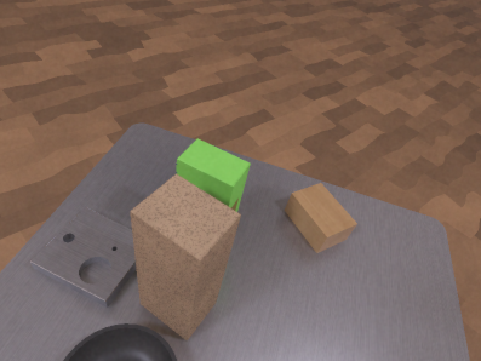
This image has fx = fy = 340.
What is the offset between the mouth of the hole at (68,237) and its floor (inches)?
0.3
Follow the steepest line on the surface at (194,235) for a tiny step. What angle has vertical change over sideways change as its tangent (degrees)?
0
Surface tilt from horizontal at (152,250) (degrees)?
90
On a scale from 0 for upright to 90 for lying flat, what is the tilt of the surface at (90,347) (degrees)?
39
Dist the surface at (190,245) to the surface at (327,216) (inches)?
7.7
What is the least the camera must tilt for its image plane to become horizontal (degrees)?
44
